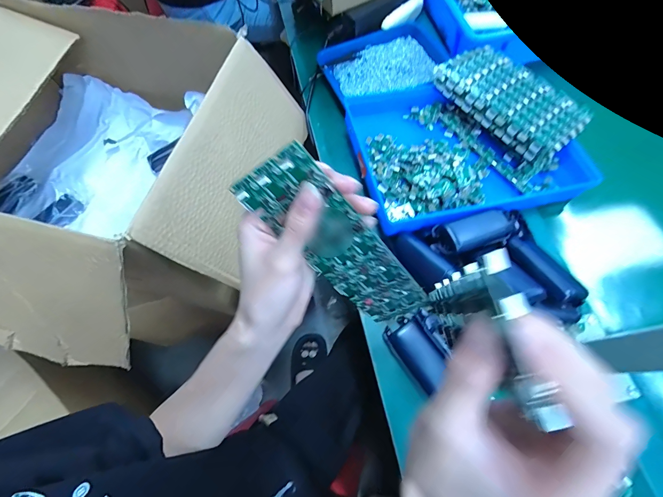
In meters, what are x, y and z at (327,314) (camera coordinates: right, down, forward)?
(-0.015, 0.243, 1.182)

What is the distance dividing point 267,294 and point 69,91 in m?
0.78

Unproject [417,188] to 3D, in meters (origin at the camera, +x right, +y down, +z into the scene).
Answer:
(0.122, -0.085, 0.458)

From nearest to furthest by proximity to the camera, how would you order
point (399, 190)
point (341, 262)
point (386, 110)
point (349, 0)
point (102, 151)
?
point (341, 262), point (399, 190), point (386, 110), point (349, 0), point (102, 151)

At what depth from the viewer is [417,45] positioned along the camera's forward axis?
630 millimetres

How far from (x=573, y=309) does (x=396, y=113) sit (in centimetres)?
38.0

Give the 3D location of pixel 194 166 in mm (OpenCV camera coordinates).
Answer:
(-176, -106, 415)

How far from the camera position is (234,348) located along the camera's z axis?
25.6 centimetres

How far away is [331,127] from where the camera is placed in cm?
58.4

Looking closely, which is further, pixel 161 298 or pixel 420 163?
pixel 161 298

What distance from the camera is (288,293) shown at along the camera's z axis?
0.23m

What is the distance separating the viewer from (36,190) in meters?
0.65

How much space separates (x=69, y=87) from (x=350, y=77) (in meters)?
0.59

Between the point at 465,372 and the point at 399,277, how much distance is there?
0.438 ft

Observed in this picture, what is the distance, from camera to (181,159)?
39.9cm

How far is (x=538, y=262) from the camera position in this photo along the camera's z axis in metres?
0.39

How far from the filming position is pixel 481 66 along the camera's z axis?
0.51m

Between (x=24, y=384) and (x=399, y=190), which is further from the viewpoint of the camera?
(x=24, y=384)

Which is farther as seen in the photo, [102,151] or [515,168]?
[102,151]

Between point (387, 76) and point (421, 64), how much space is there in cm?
6.8

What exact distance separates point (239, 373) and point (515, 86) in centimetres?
54.5

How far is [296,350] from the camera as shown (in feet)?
3.68

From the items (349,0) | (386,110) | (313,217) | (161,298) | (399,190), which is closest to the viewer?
(313,217)
